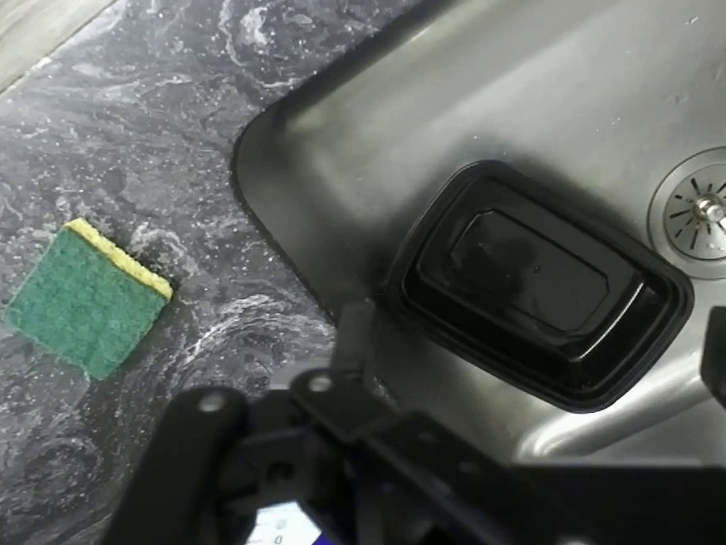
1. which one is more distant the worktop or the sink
The sink.
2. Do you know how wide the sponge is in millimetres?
About 72 mm.
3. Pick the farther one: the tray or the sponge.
The tray.
